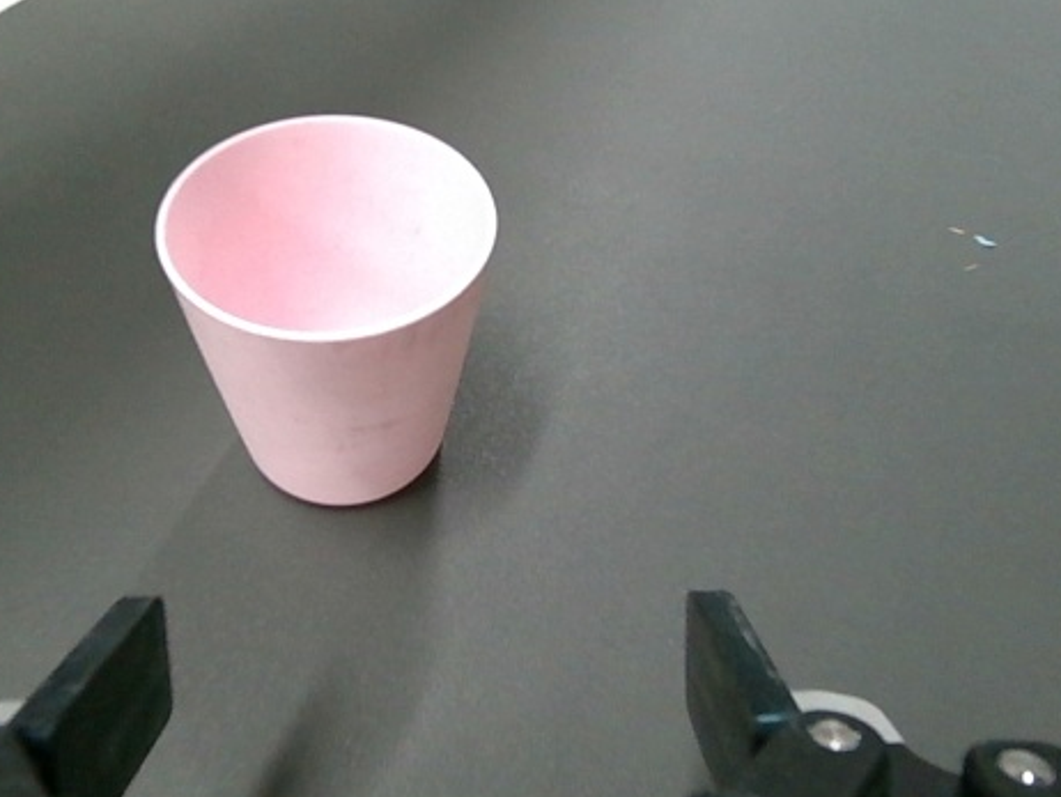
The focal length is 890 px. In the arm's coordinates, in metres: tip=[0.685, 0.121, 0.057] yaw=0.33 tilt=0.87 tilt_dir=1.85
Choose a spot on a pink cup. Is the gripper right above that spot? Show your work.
Pink cup: at (324, 240)
Going straight down, the gripper lands at: (432, 752)
Gap right in the picture ~ -0.032 m
Gap up in the picture ~ 0.114 m
Picture right, in the arm's axes = (cos(yaw), sin(yaw)) = (cos(0.33), sin(0.33)) = (0.946, 0.324)
Picture up, in the arm's axes = (-sin(yaw), cos(yaw)) = (-0.324, 0.946)
Move = gap right * picture right + gap up * picture up = -0.032 * (0.946, 0.324) + 0.114 * (-0.324, 0.946) = (-0.067, 0.097) m
Goal = tip + move = (0.685, 0.121) + (-0.067, 0.097) = (0.618, 0.218) m
Length of the move = sqrt((-0.067)**2 + 0.097**2) = 0.118 m
Lined up (within 0.02 m)? 0.118 >= 0.02, so no
